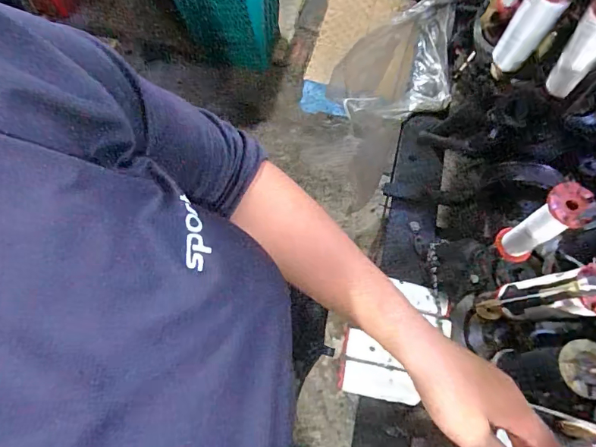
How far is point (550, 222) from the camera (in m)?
0.445
